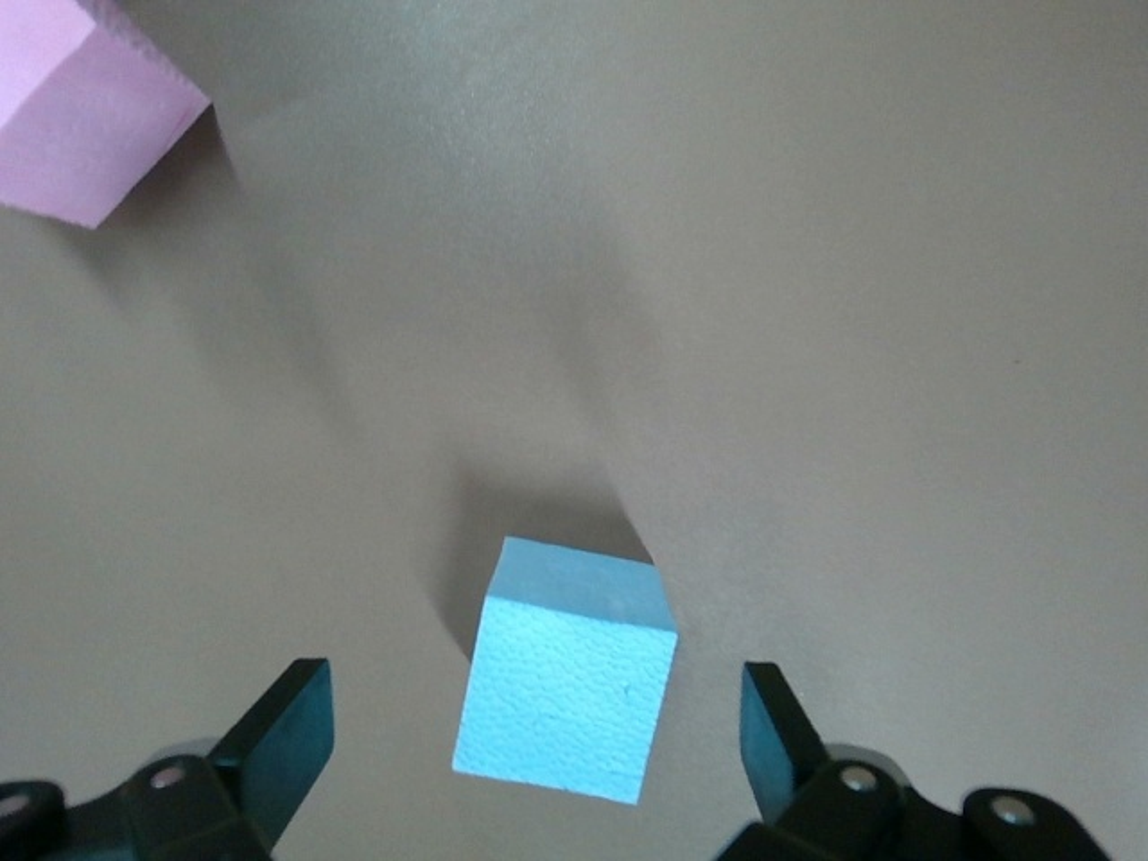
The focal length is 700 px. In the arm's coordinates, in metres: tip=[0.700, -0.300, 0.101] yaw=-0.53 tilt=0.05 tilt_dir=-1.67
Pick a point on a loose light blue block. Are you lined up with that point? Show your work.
Loose light blue block: pixel (565, 689)
Going straight down, the gripper lands at: (542, 625)
Gap right in the image: about 0.008 m
Gap up in the image: about -0.021 m
Image right, in the arm's axes = (cos(yaw), sin(yaw)) = (cos(-0.53), sin(-0.53)) = (0.863, -0.506)
Image up, in the arm's axes = (-sin(yaw), cos(yaw)) = (0.506, 0.863)
Move = gap right * image right + gap up * image up = 0.008 * (0.863, -0.506) + (-0.021) * (0.506, 0.863) = (-0.004, -0.022) m
Goal = tip + move = (0.700, -0.300) + (-0.004, -0.022) = (0.696, -0.322) m
Length of the move = sqrt((-0.004)^2 + (-0.022)^2) = 0.022 m
Lined up (within 0.02 m)? 0.022 >= 0.02, so no
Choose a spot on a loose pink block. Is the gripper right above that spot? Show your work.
Loose pink block: pixel (81, 108)
Going straight down, the gripper lands at: (542, 625)
Gap right in the image: about -0.131 m
Gap up in the image: about 0.155 m
Image right, in the arm's axes = (cos(yaw), sin(yaw)) = (cos(-0.53), sin(-0.53)) = (0.863, -0.506)
Image up, in the arm's axes = (-sin(yaw), cos(yaw)) = (0.506, 0.863)
Move = gap right * image right + gap up * image up = -0.131 * (0.863, -0.506) + 0.155 * (0.506, 0.863) = (-0.035, 0.200) m
Goal = tip + move = (0.700, -0.300) + (-0.035, 0.200) = (0.665, -0.100) m
Length of the move = sqrt((-0.035)^2 + 0.200^2) = 0.203 m
Lined up (within 0.02 m)? 0.203 >= 0.02, so no
